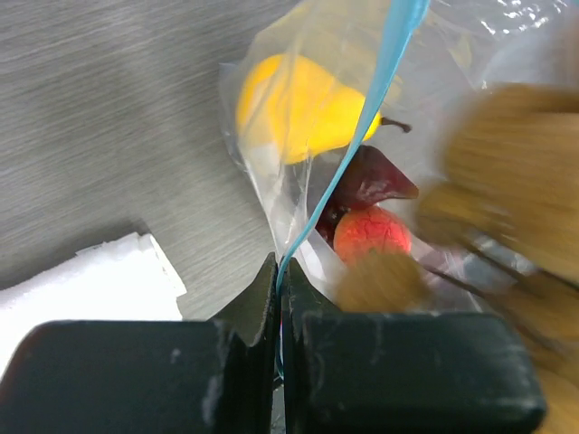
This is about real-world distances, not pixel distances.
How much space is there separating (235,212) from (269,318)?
0.246 m

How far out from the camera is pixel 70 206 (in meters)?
0.268

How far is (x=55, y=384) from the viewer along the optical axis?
3.0cm

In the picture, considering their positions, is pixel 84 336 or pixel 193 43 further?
pixel 193 43

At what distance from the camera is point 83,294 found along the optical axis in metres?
0.236

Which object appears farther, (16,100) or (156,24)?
(156,24)

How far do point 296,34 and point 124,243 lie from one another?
0.738 ft

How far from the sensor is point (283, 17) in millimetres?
305

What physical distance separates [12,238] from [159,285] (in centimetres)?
11.5

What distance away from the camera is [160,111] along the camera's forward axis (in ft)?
0.922

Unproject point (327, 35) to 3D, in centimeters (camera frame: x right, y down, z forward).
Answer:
(3.4, -16.6, 31.9)

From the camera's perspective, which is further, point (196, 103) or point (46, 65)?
point (196, 103)

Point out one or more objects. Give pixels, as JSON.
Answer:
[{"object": "yellow fruit", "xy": [298, 106]}]

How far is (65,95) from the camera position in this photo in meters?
0.252

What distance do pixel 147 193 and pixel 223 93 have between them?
0.345 feet

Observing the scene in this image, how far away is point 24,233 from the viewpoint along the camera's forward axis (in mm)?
260

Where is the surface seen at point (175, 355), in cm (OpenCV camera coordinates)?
(-1.0, 1.2, 3.2)

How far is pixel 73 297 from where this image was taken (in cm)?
23.4
